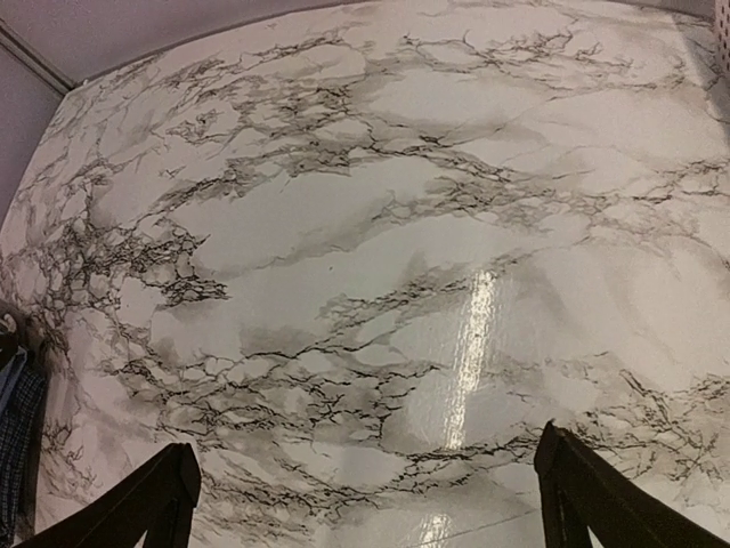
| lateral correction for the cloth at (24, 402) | left |
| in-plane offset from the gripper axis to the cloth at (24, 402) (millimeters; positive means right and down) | [-328, 151] |
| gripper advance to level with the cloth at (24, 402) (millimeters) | 133 |
